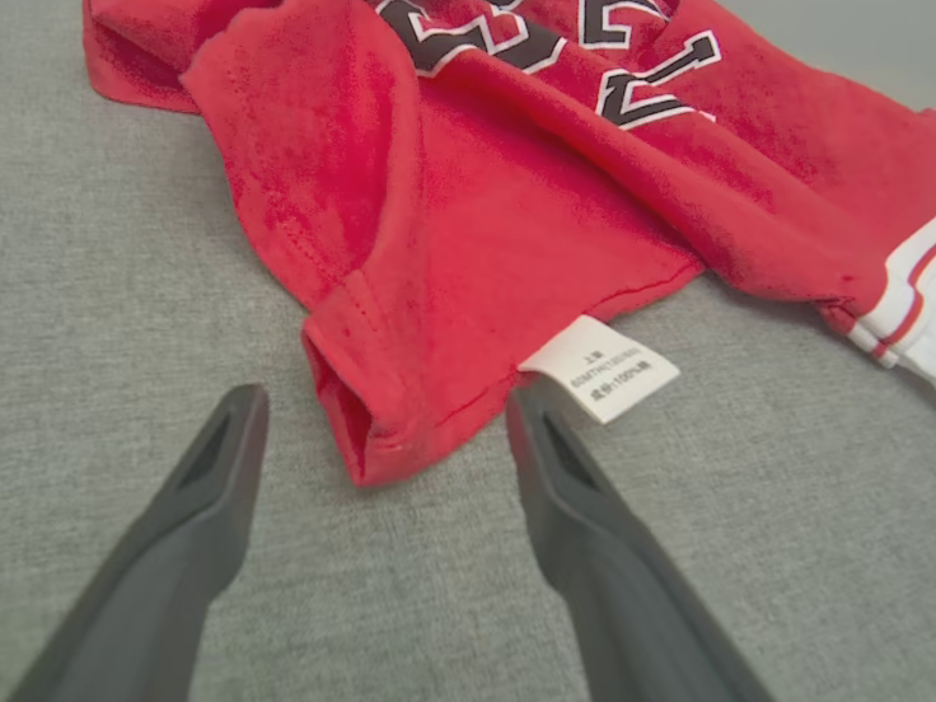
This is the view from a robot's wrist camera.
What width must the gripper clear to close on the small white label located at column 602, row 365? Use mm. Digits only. 28
